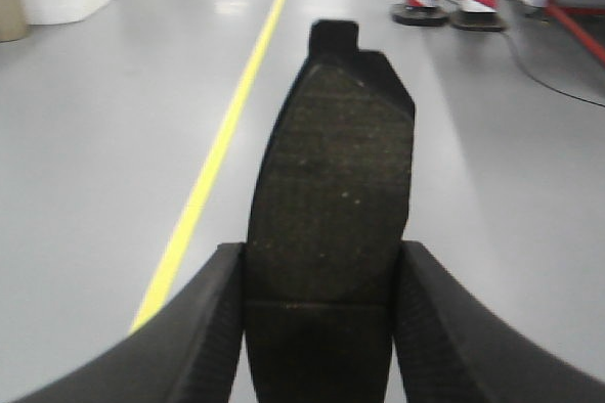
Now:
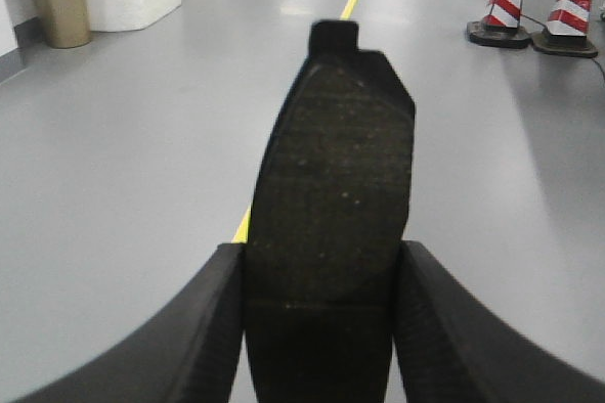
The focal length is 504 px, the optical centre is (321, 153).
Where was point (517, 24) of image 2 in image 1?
[434, 4]
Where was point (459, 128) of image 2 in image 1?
hidden
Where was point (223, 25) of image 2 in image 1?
[160, 15]
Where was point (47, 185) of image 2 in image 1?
[4, 165]
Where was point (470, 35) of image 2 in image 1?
[394, 16]
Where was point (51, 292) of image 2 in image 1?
[23, 252]
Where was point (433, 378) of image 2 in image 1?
on the gripper
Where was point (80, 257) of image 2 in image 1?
[46, 222]
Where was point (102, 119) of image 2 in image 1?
[50, 105]
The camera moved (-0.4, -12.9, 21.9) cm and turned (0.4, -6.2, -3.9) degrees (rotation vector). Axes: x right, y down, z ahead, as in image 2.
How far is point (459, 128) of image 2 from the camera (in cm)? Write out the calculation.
In image 1: hidden, so can't triangulate
Depth ≈ 227.5 cm
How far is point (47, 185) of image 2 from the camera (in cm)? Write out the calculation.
In image 1: (4, 165)
Lens distortion: small
Corrected for the turn = (4, 165) rotated by (-0.4, 6.2, 3.9) degrees = (75, 149)
Parallax in y = 149 - 185 = -36 px
Pixels from centre = 149 - 153 = -4 px
Depth = (focal length × move down - pixels from centre × move ahead) / parallax = (504 × (-12.9) - (-4) × 21.9) / (-36) = (-6501.6 - (-87.6)) / (-36) = -6414 / (-36) = 178.2 cm
